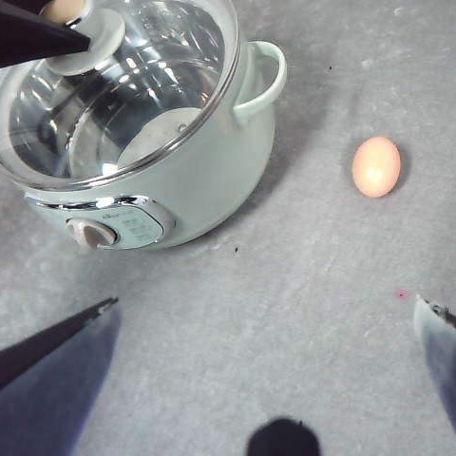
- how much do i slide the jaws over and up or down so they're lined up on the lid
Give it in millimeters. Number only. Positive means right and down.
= -208, -13
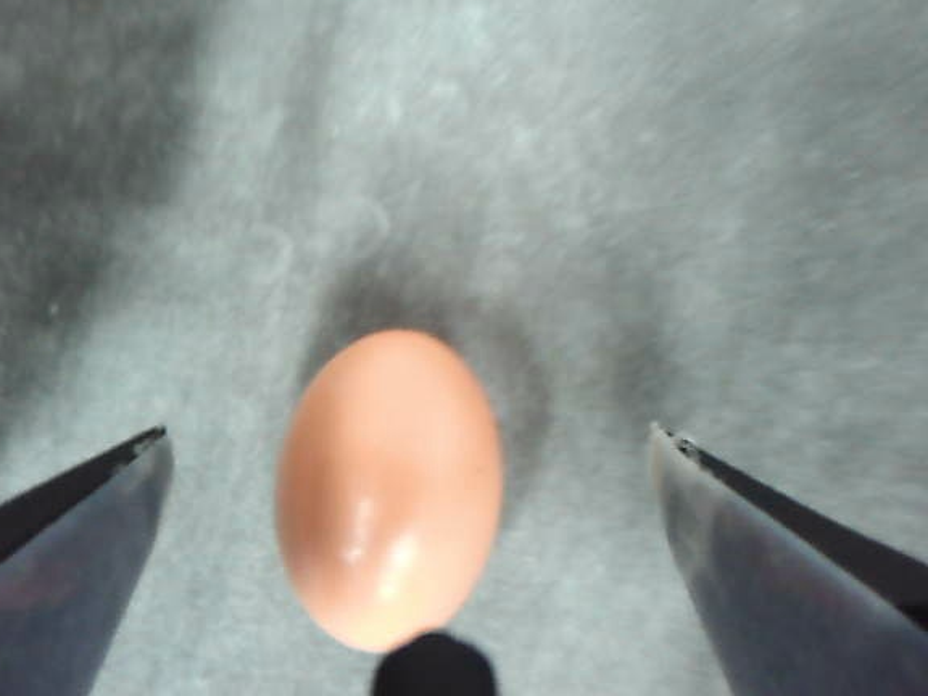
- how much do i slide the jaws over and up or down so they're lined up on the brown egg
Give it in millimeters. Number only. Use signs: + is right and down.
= -6, 2
